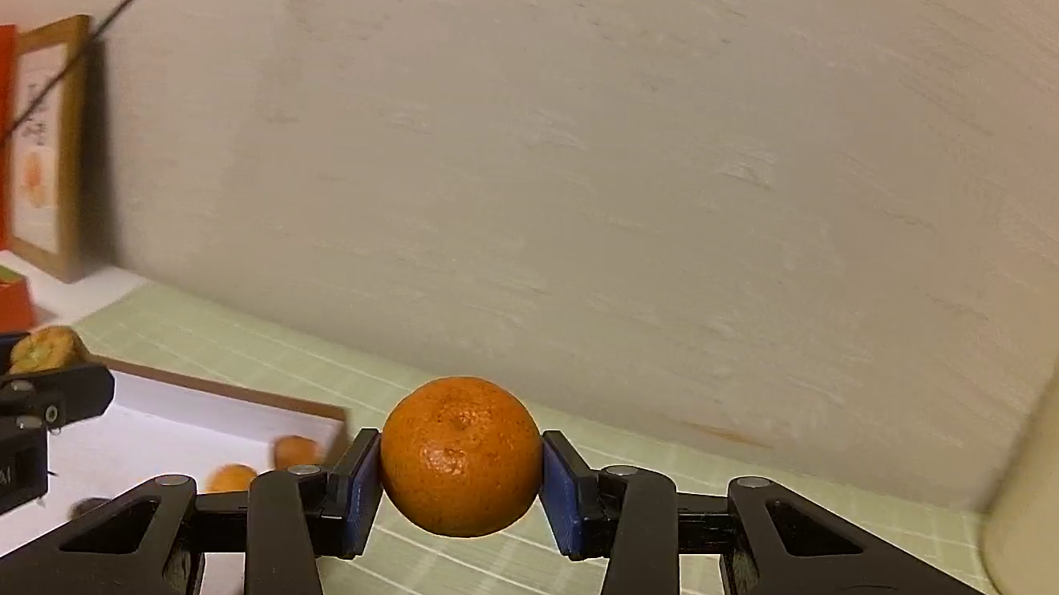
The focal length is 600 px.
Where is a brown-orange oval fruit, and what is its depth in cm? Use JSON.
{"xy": [460, 442], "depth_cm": 12.4}
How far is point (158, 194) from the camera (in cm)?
66.6
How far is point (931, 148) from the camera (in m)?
0.308
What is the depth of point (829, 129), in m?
0.341
